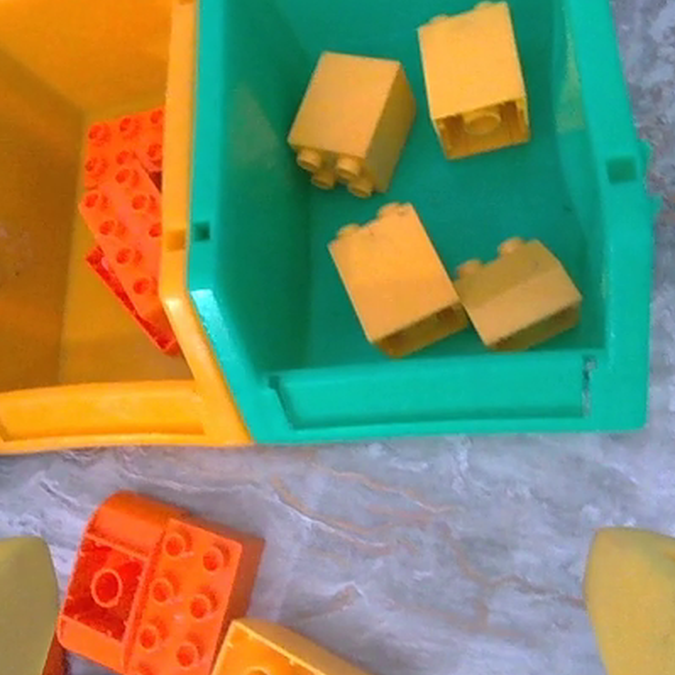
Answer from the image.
In normalised coordinates running from -1 at the left edge to +1 at the right edge, is the orange bin at column 4, row 322's horizontal coordinate positive or negative?

negative

To slip past the orange bin at column 4, row 322 without contact, should the gripper travel along the left or right part of the frame?

right

